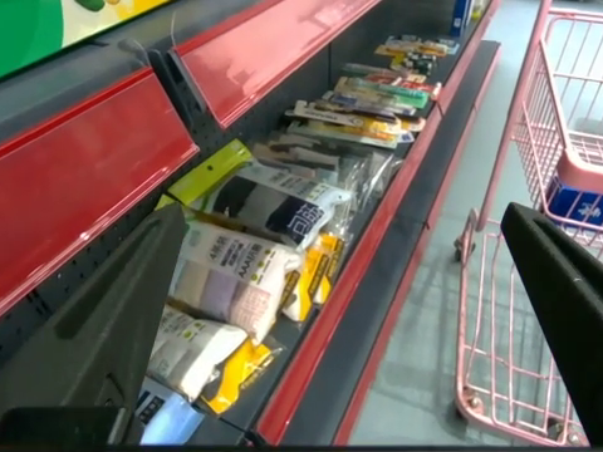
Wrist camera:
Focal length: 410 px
<question>The spot at (148,394) — depth?</question>
<answer>0.449 metres.</answer>
<question>Distance from camera to the spot at (246,200) minus distance to the spot at (82,148): what is it?</question>
<answer>It's 0.453 metres deeper.</answer>
<question>Measure the straight-line distance from the spot at (444,29) to the spot at (435,398).</question>
<answer>Looks like 1.108 metres.</answer>
